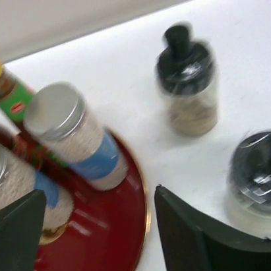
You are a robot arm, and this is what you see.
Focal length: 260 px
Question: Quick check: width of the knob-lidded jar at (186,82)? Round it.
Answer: 6 cm.

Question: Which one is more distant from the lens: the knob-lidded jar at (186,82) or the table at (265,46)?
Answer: The table.

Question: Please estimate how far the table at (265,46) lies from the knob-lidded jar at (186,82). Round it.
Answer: 20 cm.

